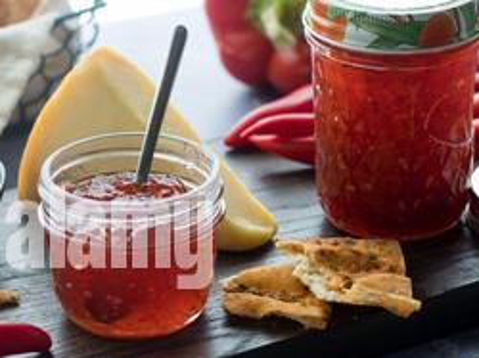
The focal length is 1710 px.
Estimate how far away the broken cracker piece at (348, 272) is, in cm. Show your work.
Endpoints: (277, 243), (420, 306)
Real span ≈ 17.8 cm
Span in pixels = √((420 - 277)² + (306 - 243)²) = 156 px
Distance from the camera = focal length · real span / span in pixels = 1710 · 17.8 / 156 = 195.1 cm
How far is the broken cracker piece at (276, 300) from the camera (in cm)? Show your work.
Endpoints: (222, 288), (331, 306)
Real span ≈ 12.4 cm
Span in pixels = √((331 - 222)² + (306 - 288)²) = 110 px
Distance from the camera = focal length · real span / span in pixels = 1710 · 12.4 / 110 = 192.8 cm
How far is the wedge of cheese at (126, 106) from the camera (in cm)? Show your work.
Endpoints: (20, 159), (277, 224)
Real span ≈ 32.1 cm
Span in pixels = √((277 - 20)² + (224 - 159)²) = 265 px
Distance from the camera = focal length · real span / span in pixels = 1710 · 32.1 / 265 = 207.1 cm
